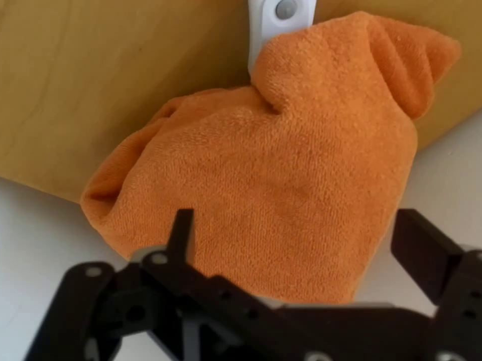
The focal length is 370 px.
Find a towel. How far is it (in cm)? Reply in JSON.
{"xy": [280, 153], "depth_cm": 22.5}
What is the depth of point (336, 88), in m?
0.227
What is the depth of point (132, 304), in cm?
11.3
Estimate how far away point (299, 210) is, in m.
0.239
